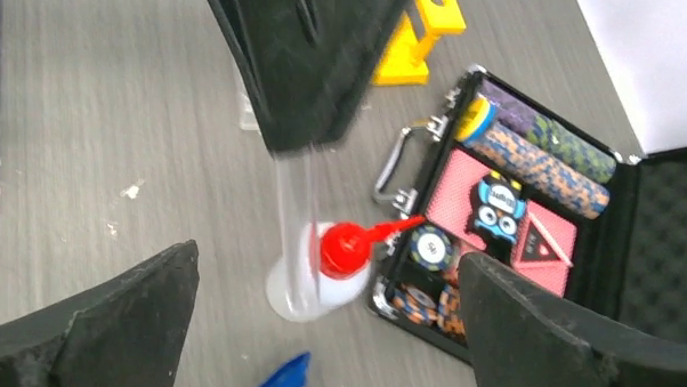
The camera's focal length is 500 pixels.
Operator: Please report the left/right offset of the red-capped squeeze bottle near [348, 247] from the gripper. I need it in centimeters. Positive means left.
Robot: -1.0
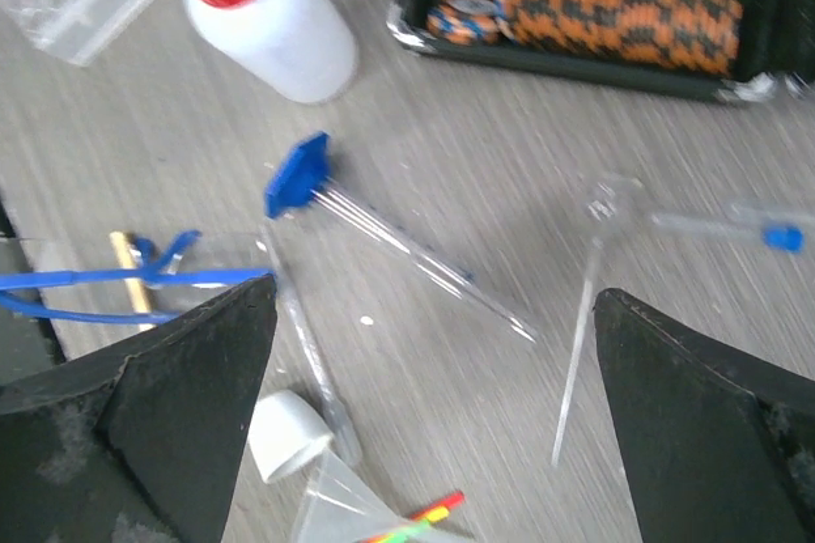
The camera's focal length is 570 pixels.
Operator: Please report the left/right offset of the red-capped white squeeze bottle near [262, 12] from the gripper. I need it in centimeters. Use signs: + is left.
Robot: 7.7
